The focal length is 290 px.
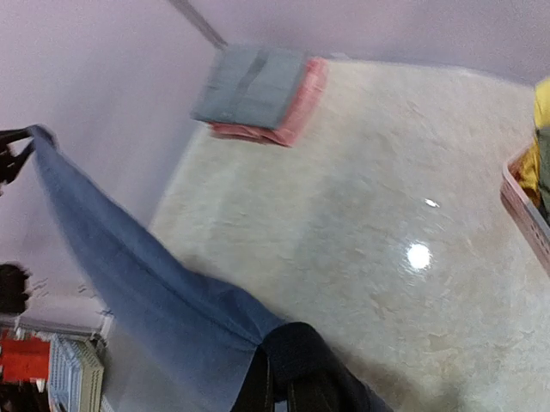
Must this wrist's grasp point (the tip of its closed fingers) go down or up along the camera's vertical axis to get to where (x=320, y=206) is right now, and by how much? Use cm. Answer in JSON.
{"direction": "up", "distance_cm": 5.0}

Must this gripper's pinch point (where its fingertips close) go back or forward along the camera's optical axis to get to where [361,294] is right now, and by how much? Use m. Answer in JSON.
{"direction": "forward", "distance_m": 0.365}

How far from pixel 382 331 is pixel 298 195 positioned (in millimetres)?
305

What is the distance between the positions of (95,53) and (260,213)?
0.573 m

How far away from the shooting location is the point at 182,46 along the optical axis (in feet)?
2.471

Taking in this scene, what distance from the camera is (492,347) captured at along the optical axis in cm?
32.1

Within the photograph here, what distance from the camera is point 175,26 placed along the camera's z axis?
2.327 feet

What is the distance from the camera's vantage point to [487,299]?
351 millimetres

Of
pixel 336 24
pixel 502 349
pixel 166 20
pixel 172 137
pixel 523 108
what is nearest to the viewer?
pixel 502 349

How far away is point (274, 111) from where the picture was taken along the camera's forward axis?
59.1cm

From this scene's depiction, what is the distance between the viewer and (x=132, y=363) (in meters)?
0.666

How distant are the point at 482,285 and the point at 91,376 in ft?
3.315

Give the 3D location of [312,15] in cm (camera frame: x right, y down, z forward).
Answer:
(8.3, -43.8, 57.9)

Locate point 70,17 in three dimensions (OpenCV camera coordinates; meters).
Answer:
(-0.487, -0.445, 0.475)

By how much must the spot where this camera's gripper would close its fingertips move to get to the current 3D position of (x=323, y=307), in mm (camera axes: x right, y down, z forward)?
(80, 125, 390)

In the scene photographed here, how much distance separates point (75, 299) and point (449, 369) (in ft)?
3.055

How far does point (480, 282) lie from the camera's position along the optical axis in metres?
0.365

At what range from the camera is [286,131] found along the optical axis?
0.626m

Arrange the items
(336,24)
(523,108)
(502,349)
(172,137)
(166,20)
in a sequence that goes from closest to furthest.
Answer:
(502,349), (523,108), (336,24), (166,20), (172,137)

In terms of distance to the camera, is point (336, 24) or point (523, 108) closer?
point (523, 108)

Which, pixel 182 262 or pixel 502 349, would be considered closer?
pixel 502 349

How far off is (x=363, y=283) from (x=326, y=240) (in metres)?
0.106

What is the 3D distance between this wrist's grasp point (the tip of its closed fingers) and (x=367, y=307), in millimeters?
399

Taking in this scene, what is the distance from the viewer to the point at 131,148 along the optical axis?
73.4 cm

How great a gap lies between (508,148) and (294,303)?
482 mm

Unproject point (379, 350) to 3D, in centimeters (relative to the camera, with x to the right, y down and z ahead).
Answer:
(16.4, 23.3, 41.0)

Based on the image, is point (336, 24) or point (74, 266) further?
point (74, 266)
